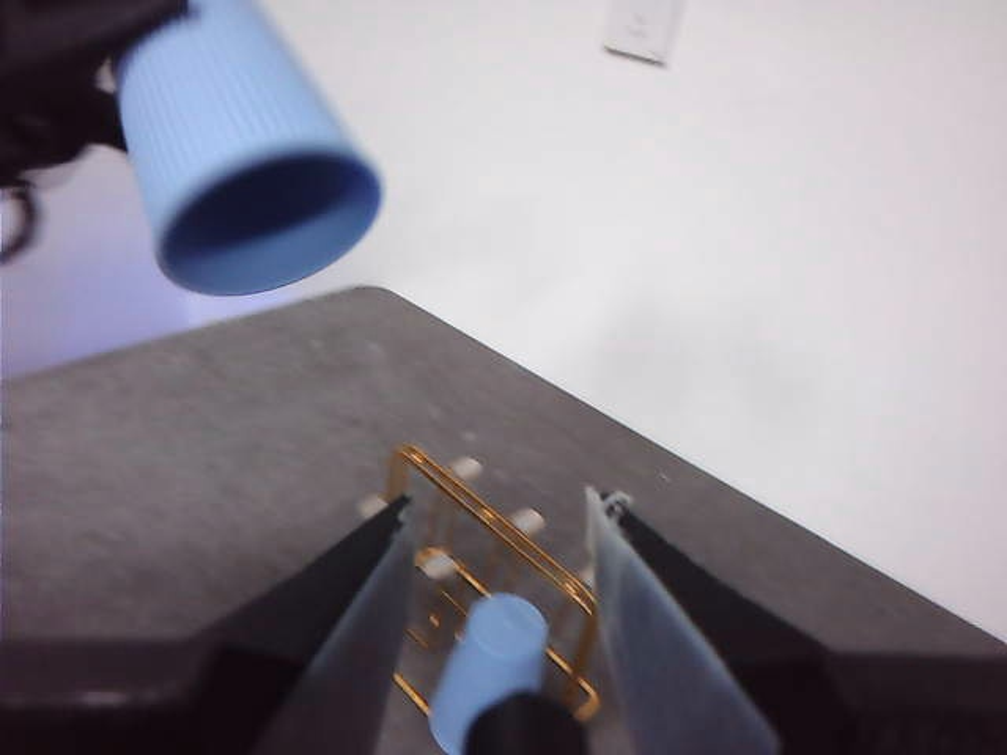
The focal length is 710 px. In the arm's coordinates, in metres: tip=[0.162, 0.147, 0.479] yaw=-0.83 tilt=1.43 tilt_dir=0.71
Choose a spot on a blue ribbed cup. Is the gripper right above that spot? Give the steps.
Blue ribbed cup: pixel (260, 192)
Where the gripper would land: below the picture
Offset right in the picture: about -0.095 m
Offset up in the picture: about 0.168 m
Picture right, in the arm's axes = (cos(yaw), sin(yaw)) = (cos(-0.83), sin(-0.83)) = (0.675, -0.738)
Picture up, in the arm's axes = (-sin(yaw), cos(yaw)) = (0.738, 0.675)
Move = offset right * picture right + offset up * picture up = -0.095 * (0.675, -0.738) + 0.168 * (0.738, 0.675) = (0.060, 0.184) m
Target = tip + move = (0.162, 0.147) + (0.060, 0.184) = (0.222, 0.331) m
Length of the move = sqrt(0.060^2 + 0.184^2) = 0.194 m
Lined up (within 0.02 m)? 0.194 >= 0.02, so no
